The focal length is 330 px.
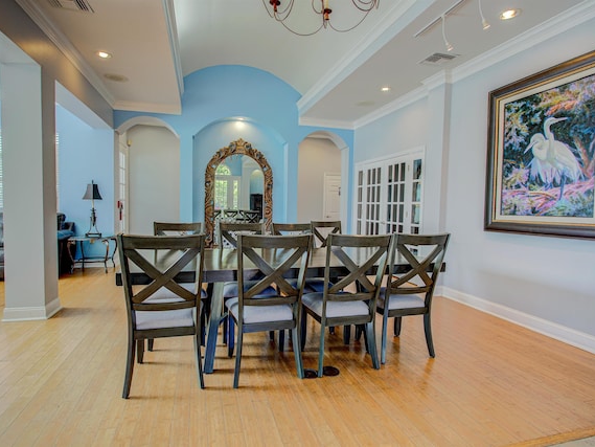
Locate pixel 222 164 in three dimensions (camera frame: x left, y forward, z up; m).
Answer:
(1.49, 6.50, 1.16)

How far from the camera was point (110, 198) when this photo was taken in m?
5.60

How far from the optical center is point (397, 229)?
5.21 meters

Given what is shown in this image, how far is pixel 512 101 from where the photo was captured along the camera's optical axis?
3361 mm

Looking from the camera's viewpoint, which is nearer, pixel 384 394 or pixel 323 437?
pixel 323 437

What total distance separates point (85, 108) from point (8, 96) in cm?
133

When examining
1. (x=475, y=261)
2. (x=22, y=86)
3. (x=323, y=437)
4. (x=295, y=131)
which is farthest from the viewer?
(x=295, y=131)

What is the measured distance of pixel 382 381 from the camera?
7.25 ft

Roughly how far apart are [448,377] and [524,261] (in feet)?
5.61

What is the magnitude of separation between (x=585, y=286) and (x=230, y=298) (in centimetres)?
289

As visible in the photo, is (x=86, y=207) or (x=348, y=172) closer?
(x=86, y=207)

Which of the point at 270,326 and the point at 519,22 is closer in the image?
the point at 270,326

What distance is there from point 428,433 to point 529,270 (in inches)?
90.0

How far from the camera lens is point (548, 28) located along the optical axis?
3.03 metres

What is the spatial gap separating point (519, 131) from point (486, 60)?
0.96 metres

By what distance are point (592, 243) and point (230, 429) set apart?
10.0 feet

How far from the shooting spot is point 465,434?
1702 mm

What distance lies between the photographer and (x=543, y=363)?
2516mm

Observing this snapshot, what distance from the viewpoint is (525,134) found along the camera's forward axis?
3229 mm

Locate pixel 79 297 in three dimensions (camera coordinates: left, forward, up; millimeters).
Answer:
(2590, 3887, -883)

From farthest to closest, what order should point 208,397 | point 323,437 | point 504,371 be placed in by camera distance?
point 504,371 → point 208,397 → point 323,437

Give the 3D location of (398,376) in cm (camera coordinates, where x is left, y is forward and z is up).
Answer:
(-69, 228, -105)

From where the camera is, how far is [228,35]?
16.0 feet
